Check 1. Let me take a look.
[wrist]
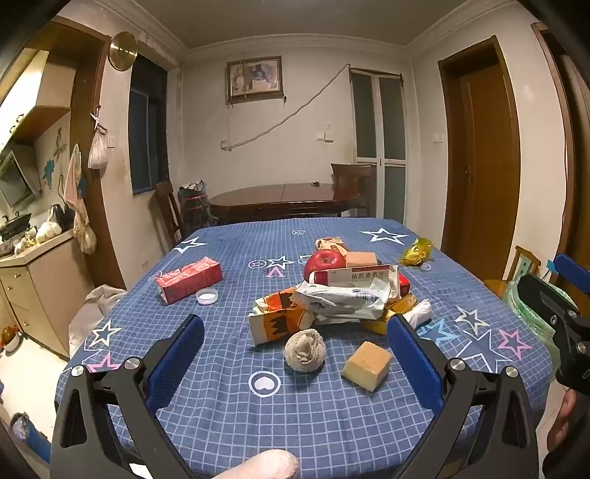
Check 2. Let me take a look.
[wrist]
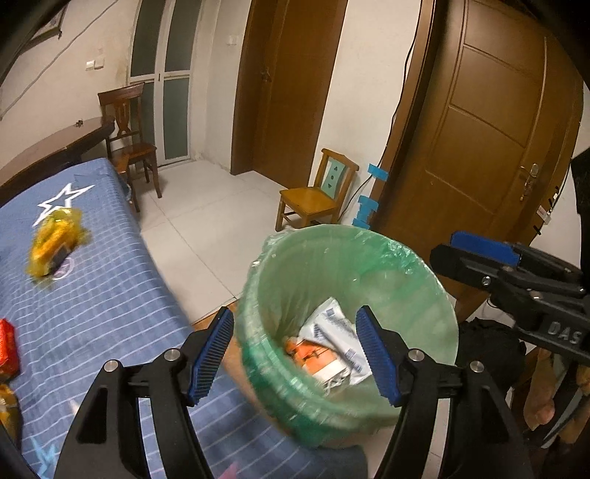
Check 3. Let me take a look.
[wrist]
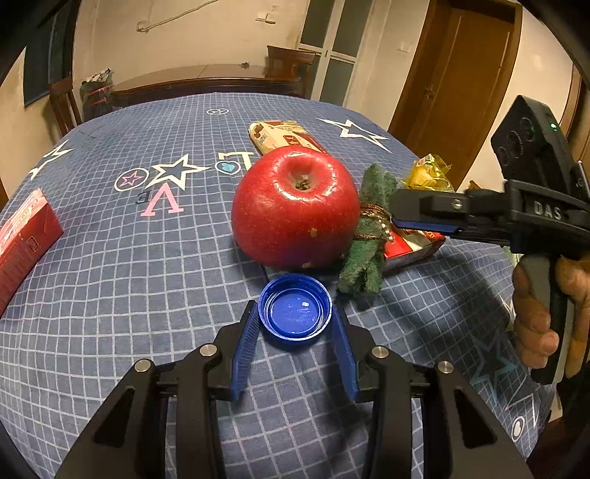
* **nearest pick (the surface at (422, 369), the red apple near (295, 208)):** surface at (422, 369)
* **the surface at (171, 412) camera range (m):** 0.08
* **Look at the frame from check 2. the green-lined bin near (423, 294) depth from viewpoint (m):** 0.26
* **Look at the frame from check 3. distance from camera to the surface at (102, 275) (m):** 0.11
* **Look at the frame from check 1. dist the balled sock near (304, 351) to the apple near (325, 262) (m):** 0.19
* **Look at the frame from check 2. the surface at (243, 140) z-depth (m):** 1.77
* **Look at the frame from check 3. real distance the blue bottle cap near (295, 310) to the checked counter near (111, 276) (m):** 0.13
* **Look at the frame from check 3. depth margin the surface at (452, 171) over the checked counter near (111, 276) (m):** 1.25
